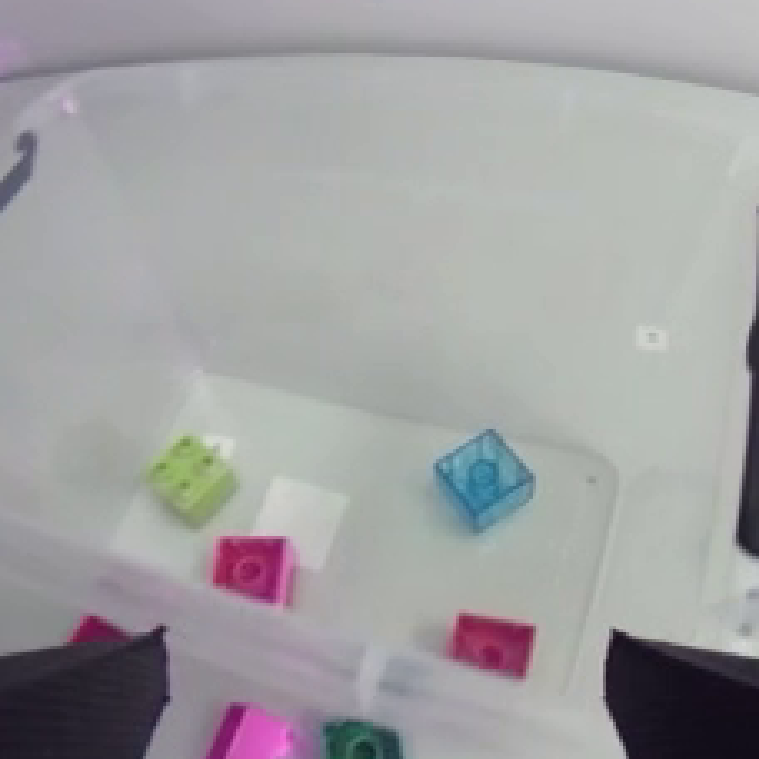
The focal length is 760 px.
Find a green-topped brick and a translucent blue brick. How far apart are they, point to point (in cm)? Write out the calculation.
Green-topped brick: pixel (194, 481), depth ≈ 34.5 cm
Translucent blue brick: pixel (487, 481), depth ≈ 32.3 cm
Gap across the image ≈ 13.3 cm
Depth gap = 34.5 - 32.3 = 2.2 cm
Straight-line distance = sqrt(gap across the image^2 + depth gap^2) = sqrt(13.3^2 + 2.2^2) = 13.5 cm
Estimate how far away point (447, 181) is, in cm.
25.3
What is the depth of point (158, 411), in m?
0.377
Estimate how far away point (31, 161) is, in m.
0.263
